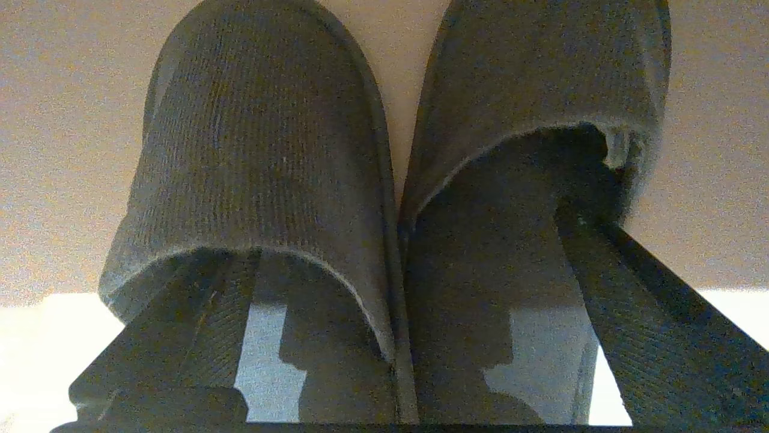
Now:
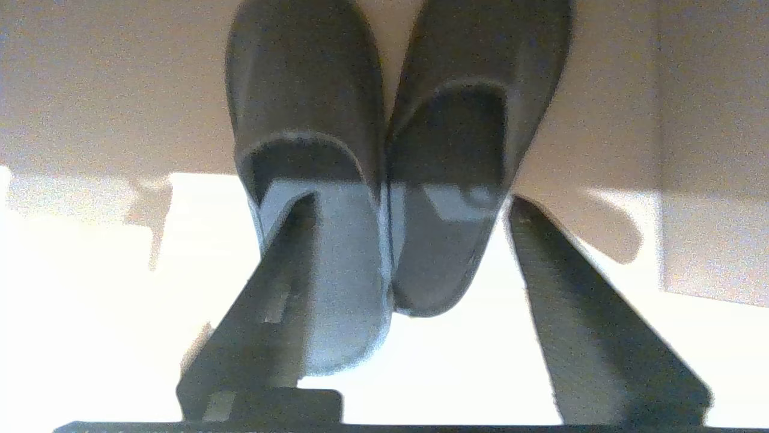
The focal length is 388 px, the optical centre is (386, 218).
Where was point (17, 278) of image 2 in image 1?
out of view
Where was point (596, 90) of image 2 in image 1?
[729, 115]
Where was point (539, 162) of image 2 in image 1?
[654, 234]
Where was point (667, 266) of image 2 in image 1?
out of view
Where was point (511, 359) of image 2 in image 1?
out of view
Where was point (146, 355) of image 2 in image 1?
out of view
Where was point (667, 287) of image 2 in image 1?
out of view
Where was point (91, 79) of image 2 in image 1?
out of view
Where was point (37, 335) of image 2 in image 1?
out of view
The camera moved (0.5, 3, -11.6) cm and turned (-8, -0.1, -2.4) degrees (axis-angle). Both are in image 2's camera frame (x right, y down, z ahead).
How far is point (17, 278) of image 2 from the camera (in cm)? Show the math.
Match in image 1: out of view, so can't triangulate
Estimated depth ~ 27.8 cm
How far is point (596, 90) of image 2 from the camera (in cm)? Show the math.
Match in image 1: (729, 115)
Lens distortion: small
With the camera's turn undone = (729, 115) rotated by (8, 0.1, 2.4) degrees = (751, 70)
Shift in x = 751 - 596 = 155 px
Pixels from centre = 751 - 386 = 365 px
Depth = (focal length * move right - pixels from centre * move ahead) / shift = (388 * 0.5 - 365 * (-11.6)) / 155 = (194 - (-4234)) / 155 = 4428 / 155 = 28.6 cm
